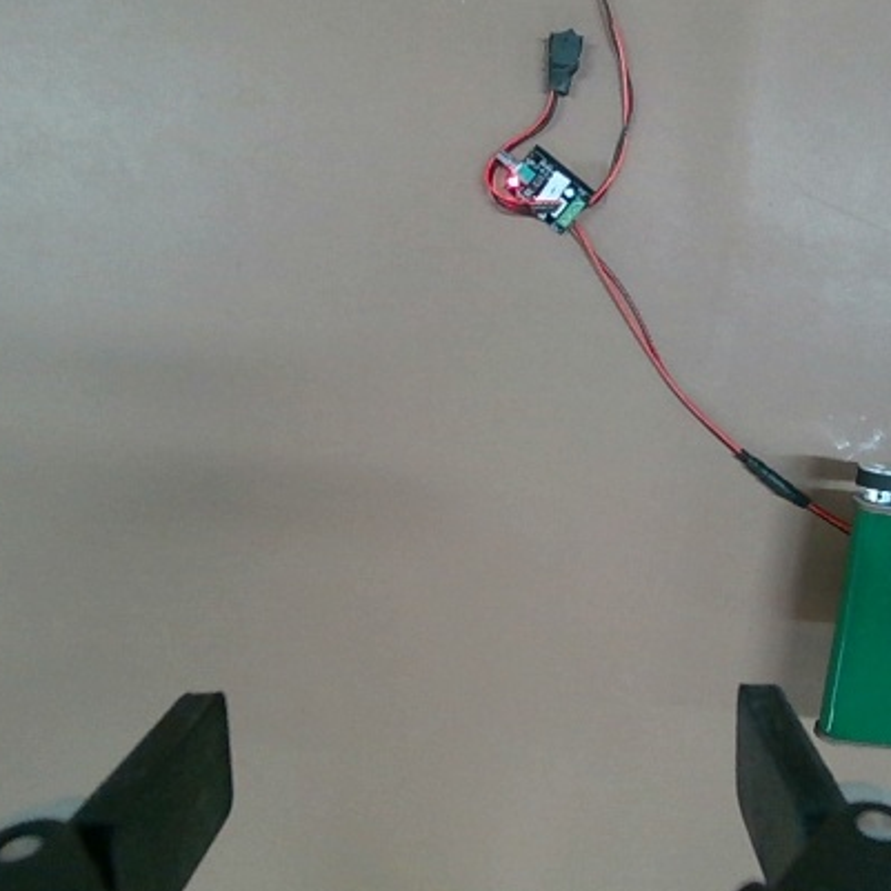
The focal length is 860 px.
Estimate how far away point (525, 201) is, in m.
0.55
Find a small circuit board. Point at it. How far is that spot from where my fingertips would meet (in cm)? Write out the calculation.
Where the fingertips would meet: pixel (488, 708), depth ≈ 16.4 cm
Small circuit board: pixel (543, 183), depth ≈ 55.0 cm
Ahead = object depth − fingertip depth = 55.0 − 16.4 = 38.6 cm
Right of the fingertips ≈ 1.1 cm
Down from the fingertips ≈ -19.0 cm
Straight-line distance = √(ahead² + right² + down²) = √(38.6² + 1.1² + (-19.0)²) = 43.0 cm
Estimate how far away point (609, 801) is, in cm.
62.1
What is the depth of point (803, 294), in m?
0.57
